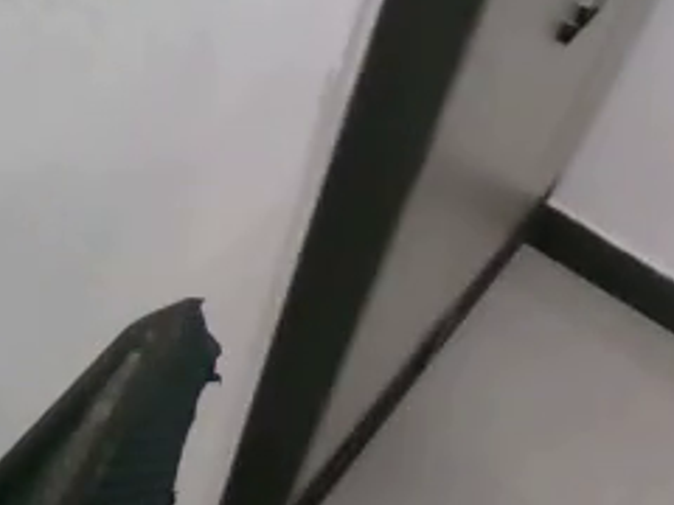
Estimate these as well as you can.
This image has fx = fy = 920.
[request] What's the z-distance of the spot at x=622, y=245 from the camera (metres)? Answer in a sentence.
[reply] Seen from the camera, the spot at x=622, y=245 lies at a depth of 1.094 metres.
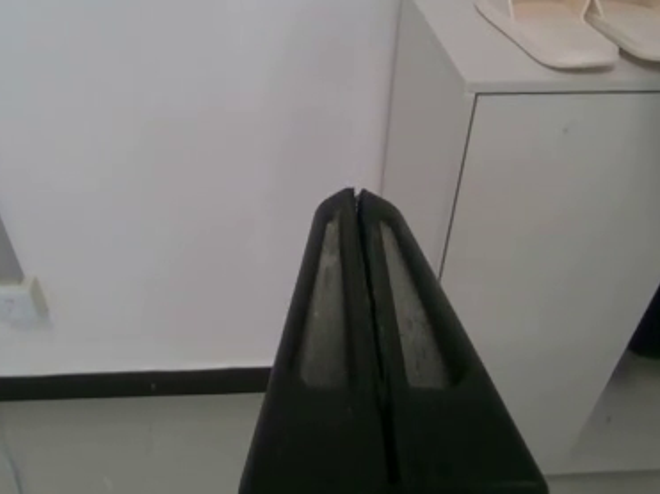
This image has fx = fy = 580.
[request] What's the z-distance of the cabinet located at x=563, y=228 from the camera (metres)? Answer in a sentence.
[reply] Seen from the camera, the cabinet located at x=563, y=228 lies at a depth of 0.484 metres.
